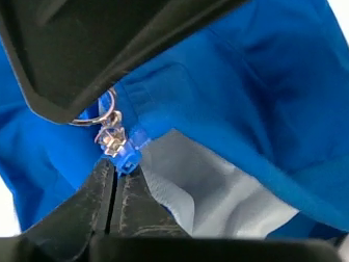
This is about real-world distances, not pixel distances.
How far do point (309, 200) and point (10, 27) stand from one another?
0.17m

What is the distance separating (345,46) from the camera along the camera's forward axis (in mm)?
259

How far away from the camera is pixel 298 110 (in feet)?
0.83

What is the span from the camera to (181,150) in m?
0.31

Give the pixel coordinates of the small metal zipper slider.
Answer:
(112, 141)

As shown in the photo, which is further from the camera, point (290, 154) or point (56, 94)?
point (290, 154)

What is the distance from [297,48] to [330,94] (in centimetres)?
3.5

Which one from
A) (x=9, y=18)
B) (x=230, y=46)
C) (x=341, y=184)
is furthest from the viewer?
(x=230, y=46)

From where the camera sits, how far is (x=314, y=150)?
0.803 ft

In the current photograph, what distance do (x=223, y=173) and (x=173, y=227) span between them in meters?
0.21

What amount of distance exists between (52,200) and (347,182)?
203mm

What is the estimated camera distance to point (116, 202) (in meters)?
0.10

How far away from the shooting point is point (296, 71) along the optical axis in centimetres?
26.0

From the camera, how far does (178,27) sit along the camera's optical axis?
84 mm

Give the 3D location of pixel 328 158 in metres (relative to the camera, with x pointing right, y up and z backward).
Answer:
(0.087, -0.016, -0.242)

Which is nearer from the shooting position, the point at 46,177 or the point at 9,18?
the point at 9,18

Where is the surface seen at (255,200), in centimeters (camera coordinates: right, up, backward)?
(5.8, -5.0, -30.4)

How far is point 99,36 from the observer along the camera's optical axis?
0.09 meters
